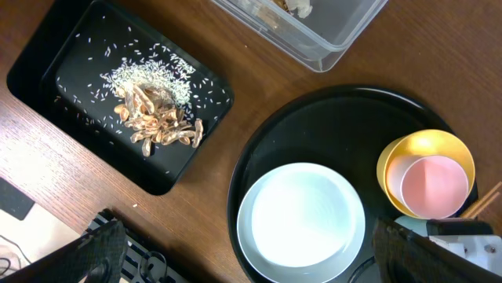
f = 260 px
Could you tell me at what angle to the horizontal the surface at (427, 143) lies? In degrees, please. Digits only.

9

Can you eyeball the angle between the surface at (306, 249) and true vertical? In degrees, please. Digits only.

90

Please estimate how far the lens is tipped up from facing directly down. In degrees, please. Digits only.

4

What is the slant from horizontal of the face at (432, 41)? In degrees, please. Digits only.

0

